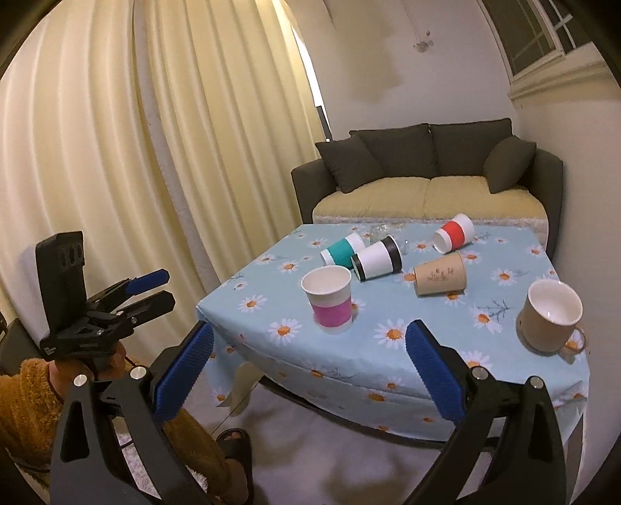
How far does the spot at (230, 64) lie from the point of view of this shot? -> It's roughly 95.6 centimetres from the lens.
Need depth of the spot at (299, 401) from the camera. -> Estimated at 66.9 centimetres.
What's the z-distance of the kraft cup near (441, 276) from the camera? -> It's 34.6 centimetres away.
